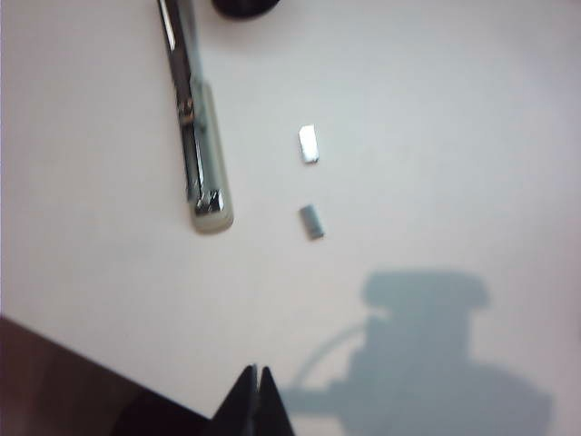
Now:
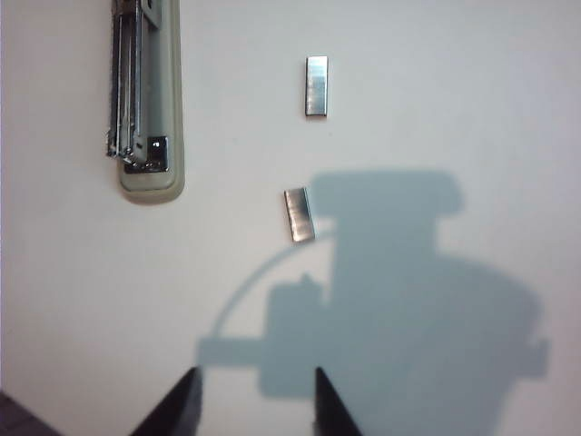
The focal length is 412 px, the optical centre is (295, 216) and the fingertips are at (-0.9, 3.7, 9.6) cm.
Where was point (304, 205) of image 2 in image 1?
[313, 215]
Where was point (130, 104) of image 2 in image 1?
[197, 172]
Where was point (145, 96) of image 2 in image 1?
[204, 168]
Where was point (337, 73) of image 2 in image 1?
[321, 133]
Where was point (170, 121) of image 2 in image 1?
[220, 181]
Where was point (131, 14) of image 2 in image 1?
[189, 124]
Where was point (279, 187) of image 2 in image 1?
[294, 207]
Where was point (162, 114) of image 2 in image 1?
[215, 177]
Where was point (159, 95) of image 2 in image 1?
[212, 167]
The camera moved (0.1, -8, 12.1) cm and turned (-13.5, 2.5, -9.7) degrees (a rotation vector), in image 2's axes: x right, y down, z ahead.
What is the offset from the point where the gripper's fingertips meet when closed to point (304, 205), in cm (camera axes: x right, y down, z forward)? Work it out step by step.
Same point in image 1: (313, 215)
Lens distortion: small
With the camera's turn undone = (313, 215) rotated by (13.5, -2.5, 9.7) degrees = (304, 118)
Shift in y = 118 - 205 = -87 px
Pixels from centre = 118 - 216 = -98 px
Depth = (focal length × move down - pixels from centre × move ahead) / shift = (412 × (-8) - (-98) × 12.1) / (-87) = (-3296 - (-1185.8)) / (-87) = -2110.2 / (-87) = 24.3 cm
Right of the camera = (x - centre x) × depth / focal length = (304 - 295) × 24.3 / 412 = 0.5 cm
Down from the camera = (y - centre y) × depth / focal length = (205 - 216) × 24.3 / 412 = -0.6 cm
Offset = (right, down, depth) - fingertips = (0.5, -0.6, 24.3) - (-0.9, 3.7, 9.6) = (1.4, -4.3, 14.7) cm
If I closed now, would that point be between the fingertips? no
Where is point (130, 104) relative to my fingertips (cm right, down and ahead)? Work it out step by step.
Same point in image 1: (197, 172)
Lens distortion: small
With the camera's turn undone = (197, 172) rotated by (13.5, -2.5, 9.7) degrees = (189, 49)
Shift in x = 189 - 130 = 59 px
Pixels from centre = 189 - 295 = -106 px
Depth = (focal length × move right - pixels from centre × move ahead) / shift = (412 × 0.1 - (-106) × 12.1) / 59 = (41.2 - (-1282.6)) / 59 = 1323.8 / 59 = 22.4 cm
Right of the camera = (x - centre x) × depth / focal length = (130 - 295) × 22.4 / 412 = -9.0 cm
Down from the camera = (y - centre y) × depth / focal length = (104 - 216) × 22.4 / 412 = -6.1 cm
Offset = (right, down, depth) - fingertips = (-9.0, -6.1, 22.4) - (-0.9, 3.7, 9.6) = (-8.1, -9.8, 12.8) cm
If I closed now, would that point be between the fingertips? no
